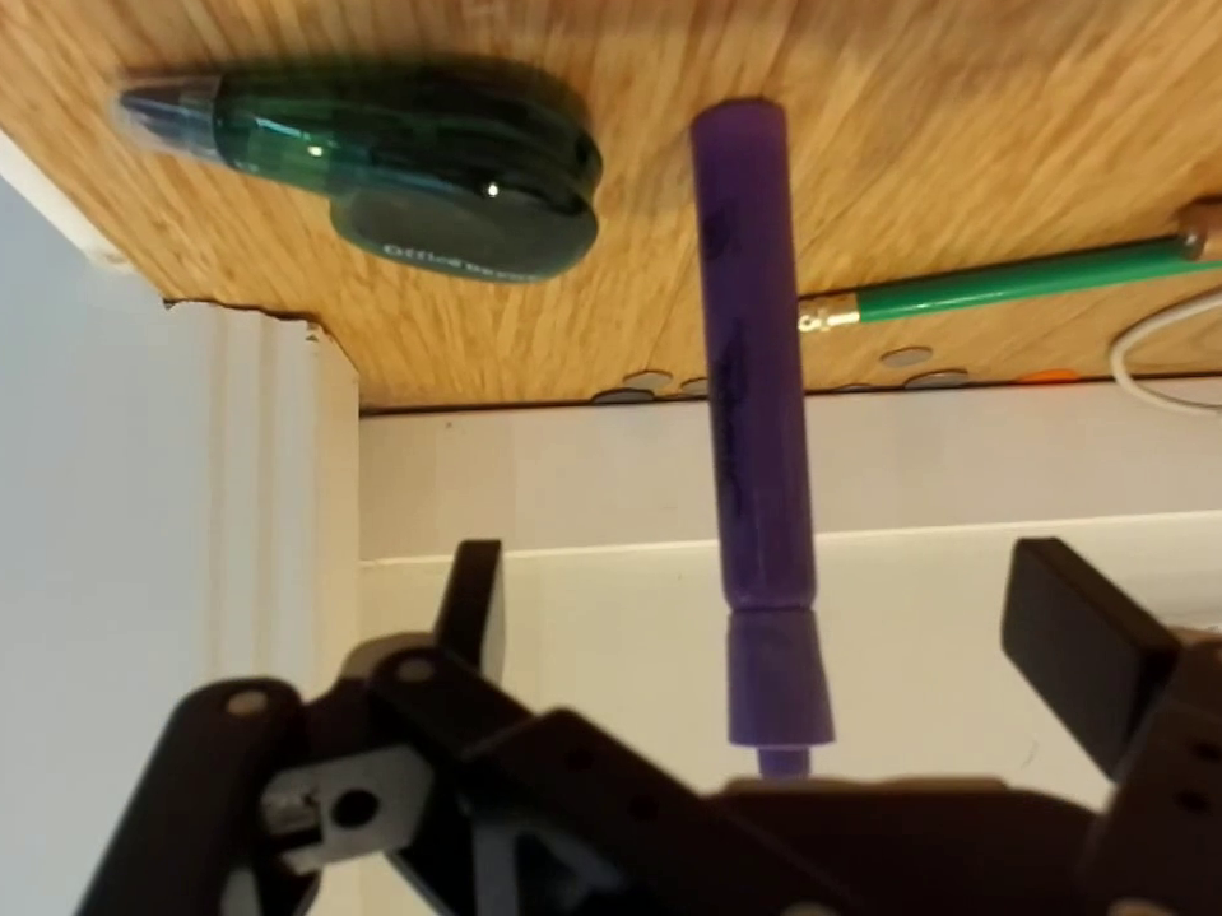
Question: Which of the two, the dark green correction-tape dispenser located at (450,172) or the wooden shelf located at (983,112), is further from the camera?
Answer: the wooden shelf

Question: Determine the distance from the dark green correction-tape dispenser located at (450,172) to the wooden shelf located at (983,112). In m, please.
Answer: approximately 0.104 metres

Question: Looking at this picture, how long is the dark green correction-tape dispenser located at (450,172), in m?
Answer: approximately 0.078 metres

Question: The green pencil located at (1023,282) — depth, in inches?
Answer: approximately 9.7 inches

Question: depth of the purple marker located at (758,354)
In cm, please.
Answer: approximately 16.2 centimetres

